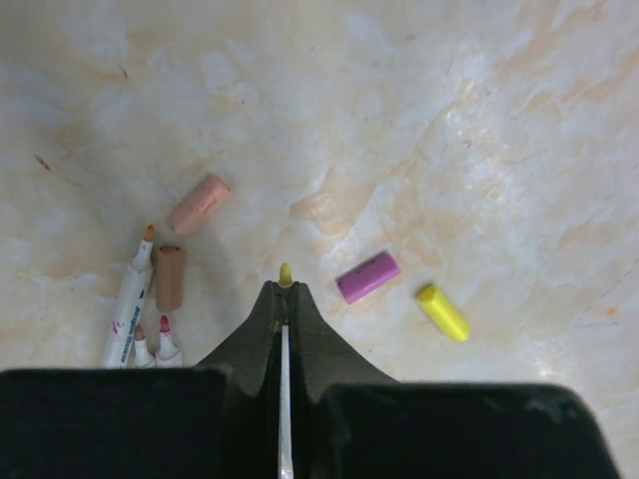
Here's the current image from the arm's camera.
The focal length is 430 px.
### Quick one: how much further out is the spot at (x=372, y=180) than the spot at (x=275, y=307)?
8.8 centimeters

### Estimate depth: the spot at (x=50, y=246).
19.6 centimeters

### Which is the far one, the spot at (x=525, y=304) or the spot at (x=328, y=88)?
the spot at (x=525, y=304)

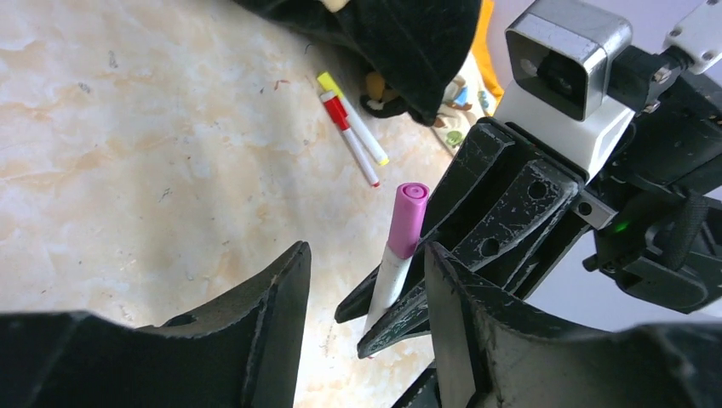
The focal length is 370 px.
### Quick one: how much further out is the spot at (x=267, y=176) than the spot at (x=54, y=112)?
10.3 centimeters

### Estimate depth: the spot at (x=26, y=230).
16.6 centimeters

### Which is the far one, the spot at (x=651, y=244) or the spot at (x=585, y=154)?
the spot at (x=651, y=244)

